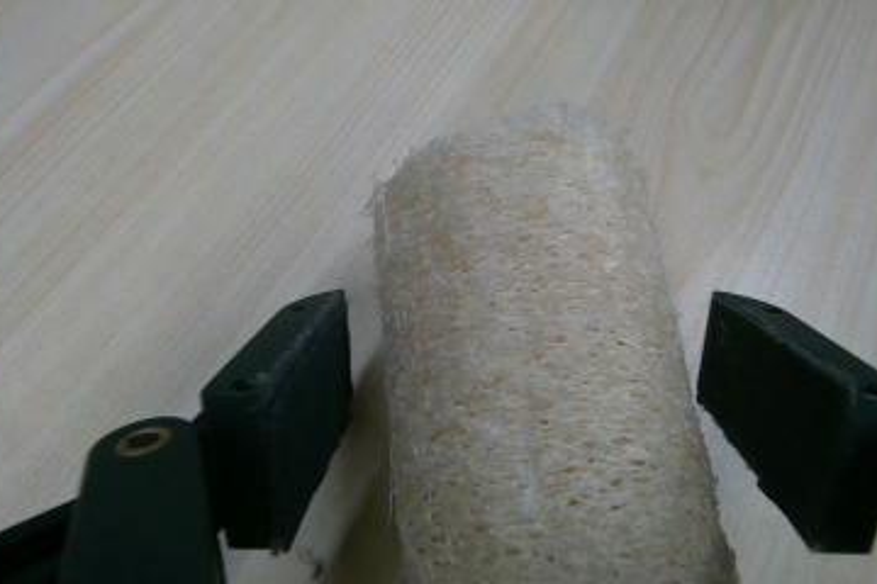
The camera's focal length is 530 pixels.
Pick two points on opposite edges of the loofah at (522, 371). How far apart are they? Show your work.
Physical size ≈ 4.4 cm
Endpoints: (387, 403), (679, 335)
Apparent size = sqrt((679 - 387)^2 + (403 - 335)^2) = 300 px
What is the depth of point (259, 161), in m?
0.130
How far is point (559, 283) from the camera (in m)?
0.070
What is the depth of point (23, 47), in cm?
13.8
